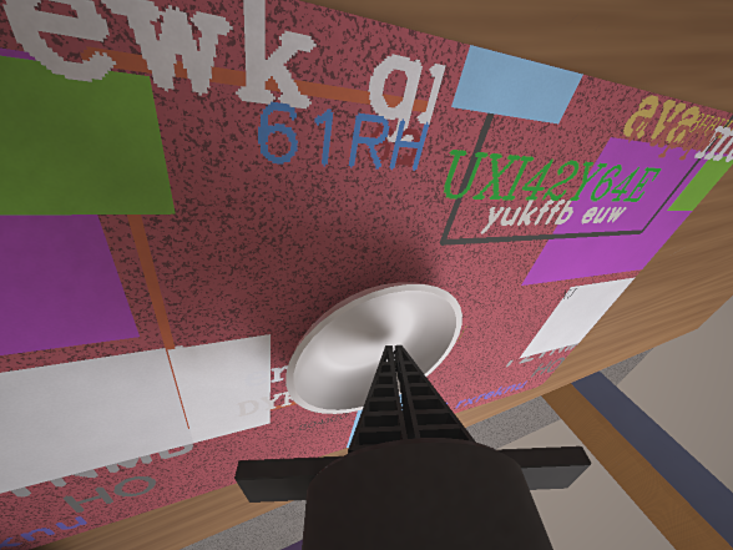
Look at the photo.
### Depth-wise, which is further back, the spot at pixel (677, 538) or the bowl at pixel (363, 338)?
spot at pixel (677, 538)

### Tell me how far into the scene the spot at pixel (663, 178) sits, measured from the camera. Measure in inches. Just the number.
7

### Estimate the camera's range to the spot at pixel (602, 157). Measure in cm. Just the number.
14

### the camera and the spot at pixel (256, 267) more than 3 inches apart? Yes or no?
yes

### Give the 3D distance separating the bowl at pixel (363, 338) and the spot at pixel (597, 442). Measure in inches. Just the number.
65

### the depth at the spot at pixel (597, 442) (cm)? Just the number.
131

